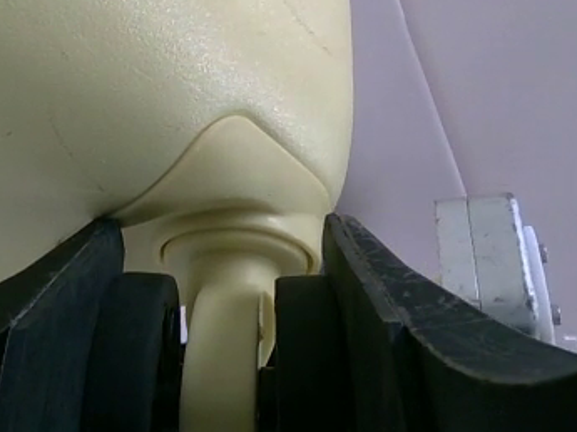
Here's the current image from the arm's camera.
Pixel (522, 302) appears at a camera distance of 169 mm.
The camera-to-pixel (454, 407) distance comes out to 66 mm.
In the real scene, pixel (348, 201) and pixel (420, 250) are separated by 95 mm, point to point.
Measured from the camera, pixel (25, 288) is 97 mm away.
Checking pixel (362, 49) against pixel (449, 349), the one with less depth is pixel (449, 349).
